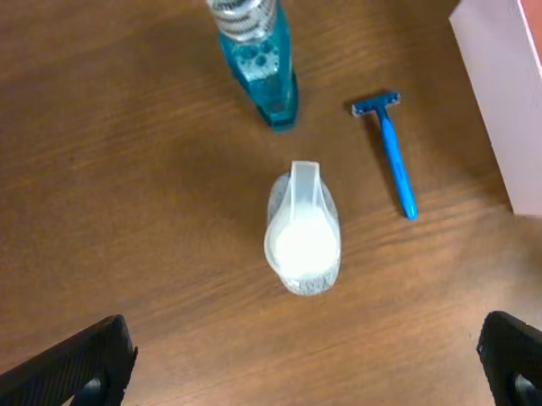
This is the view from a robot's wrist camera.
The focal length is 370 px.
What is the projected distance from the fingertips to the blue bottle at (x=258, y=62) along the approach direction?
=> ~144 millimetres
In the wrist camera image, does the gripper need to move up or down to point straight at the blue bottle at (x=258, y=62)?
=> up
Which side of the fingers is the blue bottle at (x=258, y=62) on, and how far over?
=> left 28 millimetres
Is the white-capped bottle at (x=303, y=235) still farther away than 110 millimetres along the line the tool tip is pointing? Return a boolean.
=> false
